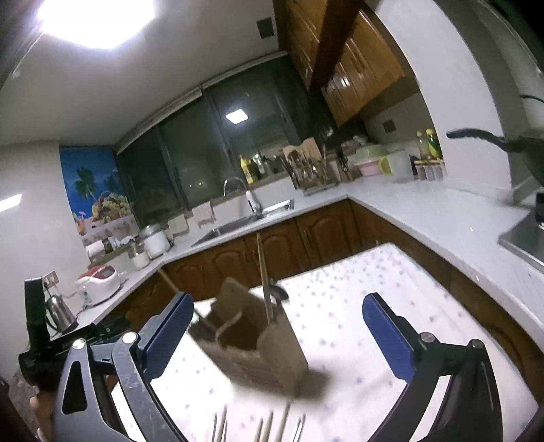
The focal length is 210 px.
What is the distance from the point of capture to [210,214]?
188.2cm

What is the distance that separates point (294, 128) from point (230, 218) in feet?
3.39

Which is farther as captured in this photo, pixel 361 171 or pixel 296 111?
pixel 296 111

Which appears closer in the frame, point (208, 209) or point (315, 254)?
point (315, 254)

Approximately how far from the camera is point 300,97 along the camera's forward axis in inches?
67.13

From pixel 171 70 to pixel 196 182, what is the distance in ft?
3.90

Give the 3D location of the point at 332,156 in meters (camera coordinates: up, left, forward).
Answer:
(0.607, -0.443, 1.542)

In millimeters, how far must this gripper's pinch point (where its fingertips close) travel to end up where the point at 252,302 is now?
161

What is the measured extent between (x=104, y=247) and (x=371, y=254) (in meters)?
2.03

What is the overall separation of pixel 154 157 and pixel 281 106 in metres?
1.49

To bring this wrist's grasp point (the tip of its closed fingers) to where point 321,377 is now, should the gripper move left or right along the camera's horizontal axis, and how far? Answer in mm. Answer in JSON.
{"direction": "right", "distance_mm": 68}

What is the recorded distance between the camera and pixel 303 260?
1.36m

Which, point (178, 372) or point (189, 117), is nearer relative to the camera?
point (178, 372)

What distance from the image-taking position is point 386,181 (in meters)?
1.11

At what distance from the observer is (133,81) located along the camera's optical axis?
1.08 meters

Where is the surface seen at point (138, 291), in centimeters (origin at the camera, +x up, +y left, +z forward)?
(-38.4, 91.4, 113.9)

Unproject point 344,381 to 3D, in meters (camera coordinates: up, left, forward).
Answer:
(-0.215, -0.099, 0.237)

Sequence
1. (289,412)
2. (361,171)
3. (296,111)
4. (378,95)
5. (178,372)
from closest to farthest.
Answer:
(289,412)
(178,372)
(378,95)
(361,171)
(296,111)

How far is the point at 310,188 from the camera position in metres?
1.62

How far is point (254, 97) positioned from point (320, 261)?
165.7cm

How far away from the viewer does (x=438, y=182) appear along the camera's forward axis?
2.312ft

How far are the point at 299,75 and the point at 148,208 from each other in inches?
86.78

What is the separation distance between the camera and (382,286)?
40.4 centimetres

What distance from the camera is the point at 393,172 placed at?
3.019ft

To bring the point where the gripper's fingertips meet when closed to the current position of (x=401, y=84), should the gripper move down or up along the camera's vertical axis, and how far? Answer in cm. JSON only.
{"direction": "up", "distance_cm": 67.7}

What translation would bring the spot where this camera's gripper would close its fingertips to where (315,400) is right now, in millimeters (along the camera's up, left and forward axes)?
(-201, -54, 95)

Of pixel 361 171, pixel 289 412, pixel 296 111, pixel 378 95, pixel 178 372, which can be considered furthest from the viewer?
pixel 296 111
